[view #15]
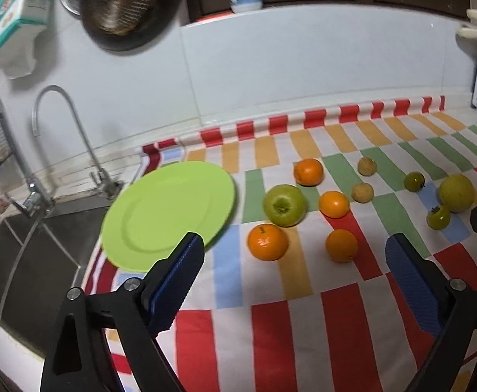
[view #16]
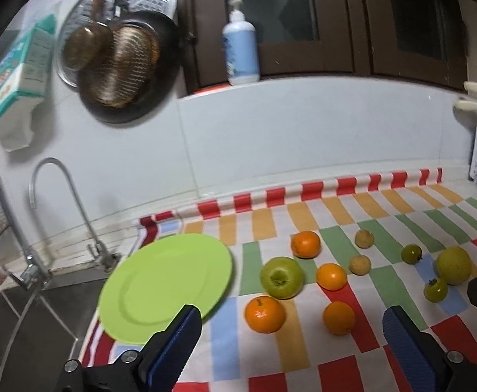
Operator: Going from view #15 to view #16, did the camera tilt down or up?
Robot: up
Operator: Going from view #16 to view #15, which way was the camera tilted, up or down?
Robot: down
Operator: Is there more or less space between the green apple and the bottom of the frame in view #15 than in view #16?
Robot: more
